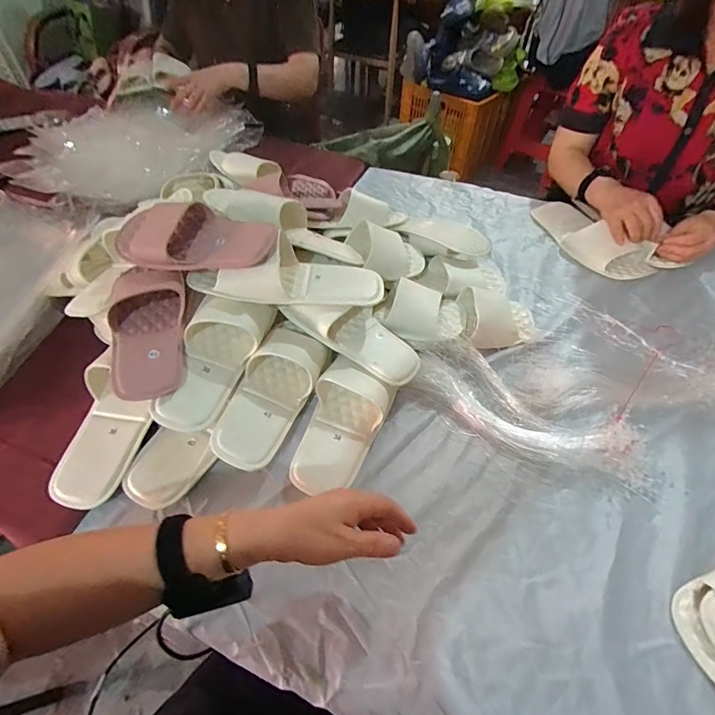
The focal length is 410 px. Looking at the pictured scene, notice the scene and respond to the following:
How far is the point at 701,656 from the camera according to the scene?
399 mm

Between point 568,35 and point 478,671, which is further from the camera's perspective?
point 568,35

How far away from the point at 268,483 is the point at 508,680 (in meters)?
0.318

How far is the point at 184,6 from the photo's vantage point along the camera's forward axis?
3.671 ft

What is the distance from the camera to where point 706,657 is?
39.7cm

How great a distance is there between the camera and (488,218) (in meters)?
0.879

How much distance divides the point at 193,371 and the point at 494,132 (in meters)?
2.224

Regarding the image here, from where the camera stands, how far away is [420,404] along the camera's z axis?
0.584 m

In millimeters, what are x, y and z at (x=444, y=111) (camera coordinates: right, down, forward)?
(435, -1236, 2067)

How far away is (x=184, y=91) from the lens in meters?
1.027

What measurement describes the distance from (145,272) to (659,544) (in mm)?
748

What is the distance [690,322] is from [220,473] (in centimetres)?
78.0

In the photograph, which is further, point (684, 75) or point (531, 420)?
point (684, 75)

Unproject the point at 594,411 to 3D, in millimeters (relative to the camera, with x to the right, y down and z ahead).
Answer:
(330, 75, 573)

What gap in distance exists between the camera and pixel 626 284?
75.3 cm

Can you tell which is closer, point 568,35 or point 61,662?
point 61,662

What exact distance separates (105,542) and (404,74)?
2.406 meters

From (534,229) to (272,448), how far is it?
0.699 meters

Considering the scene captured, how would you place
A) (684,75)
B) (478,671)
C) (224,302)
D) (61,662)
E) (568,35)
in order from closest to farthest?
(478,671) < (224,302) < (684,75) < (61,662) < (568,35)

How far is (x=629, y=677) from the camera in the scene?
39.3cm

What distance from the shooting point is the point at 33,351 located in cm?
62.0

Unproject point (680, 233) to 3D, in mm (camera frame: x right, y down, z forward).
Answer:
(583, -223, 743)

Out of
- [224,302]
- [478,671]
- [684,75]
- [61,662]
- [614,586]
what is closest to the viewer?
[478,671]
